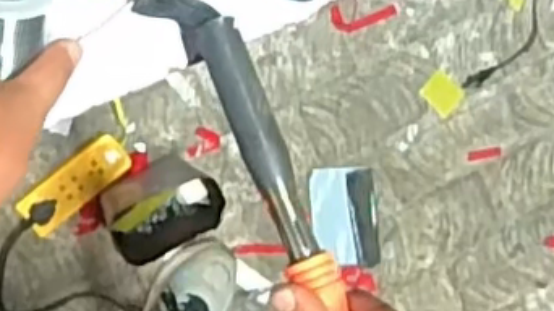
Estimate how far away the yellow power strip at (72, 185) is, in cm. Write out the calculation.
Endpoints: (21, 218), (117, 138)
Physical size: about 18.0 cm
Size in the image = sqrt((117 - 21)^2 + (218 - 138)^2) = 125 px
Focal length: about 900 px
Distance from the camera = focal length * physical size / size in the image = 900 * 18.0 / 125 = 129.6 cm
